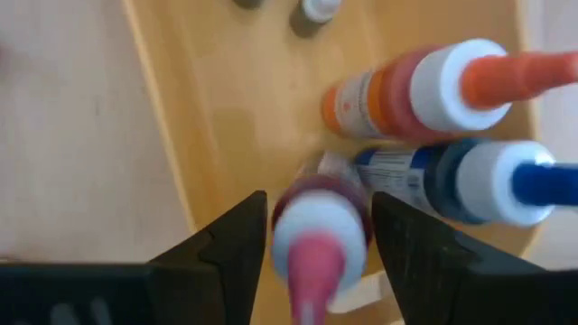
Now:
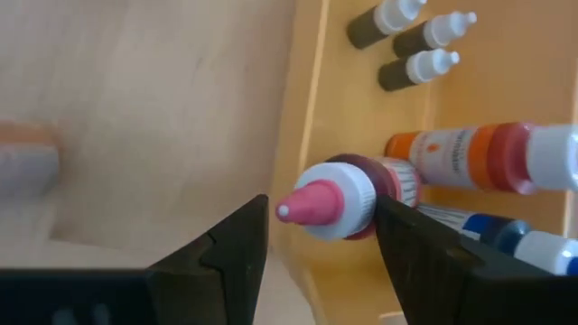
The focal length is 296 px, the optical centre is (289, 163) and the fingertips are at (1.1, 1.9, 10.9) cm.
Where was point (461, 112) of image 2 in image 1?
[401, 26]
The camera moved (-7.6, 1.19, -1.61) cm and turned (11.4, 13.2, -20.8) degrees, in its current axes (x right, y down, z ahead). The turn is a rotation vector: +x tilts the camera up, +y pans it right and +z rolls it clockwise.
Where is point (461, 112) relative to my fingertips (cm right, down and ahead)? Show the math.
Same point in image 1: (401, 26)
Lens distortion: small
Without the rotation = (401, 26) rotated by (-11.4, -13.2, 20.8) degrees = (351, 128)
Shift in x = 351 - 461 = -110 px
Pixels from centre = 351 - 289 = 62 px
Depth = (focal length * move right - pixels from centre * move ahead) / shift = (296 * (-7.6) - 62 * (-1.61)) / (-110) = (-2249.6 - (-99.82)) / (-110) = -2149.78 / (-110) = 19.5 cm
Right of the camera = (x - centre x) * depth / focal length = (461 - 289) * 19.5 / 296 = 11.3 cm
Down from the camera = (y - centre y) * depth / focal length = (112 - 163) * 19.5 / 296 = -3.4 cm
Offset = (right, down, depth) - fingertips = (11.3, -3.4, 19.5) - (1.1, 1.9, 10.9) = (10.2, -5.3, 8.6) cm
Would the fingertips close on that exact spot? no
